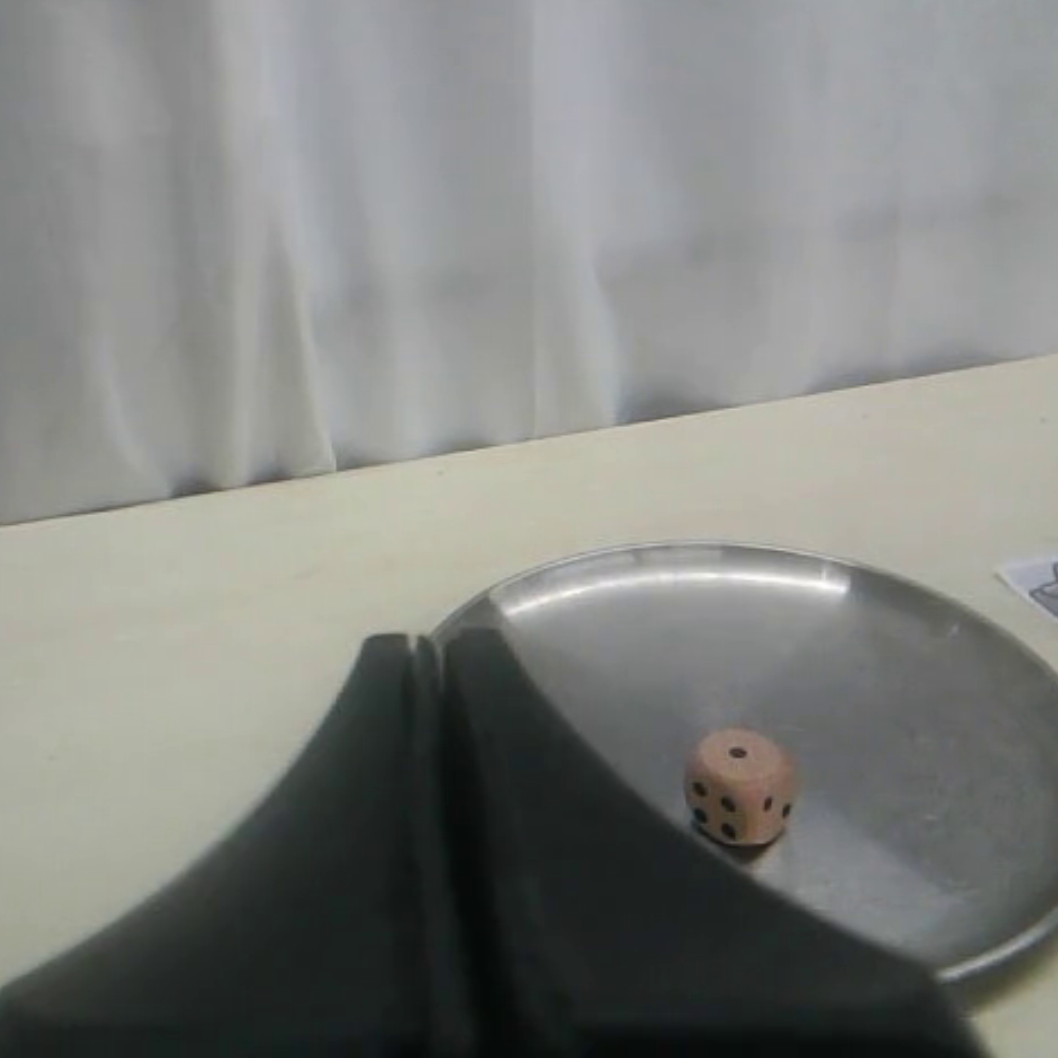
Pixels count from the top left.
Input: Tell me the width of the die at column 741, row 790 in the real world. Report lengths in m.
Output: 0.034 m or so.
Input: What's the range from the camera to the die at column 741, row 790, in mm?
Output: 363 mm.
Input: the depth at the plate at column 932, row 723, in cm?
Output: The camera is 42.2 cm from the plate at column 932, row 723.
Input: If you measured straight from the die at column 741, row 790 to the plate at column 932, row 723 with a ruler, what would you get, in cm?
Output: That's roughly 10.7 cm.
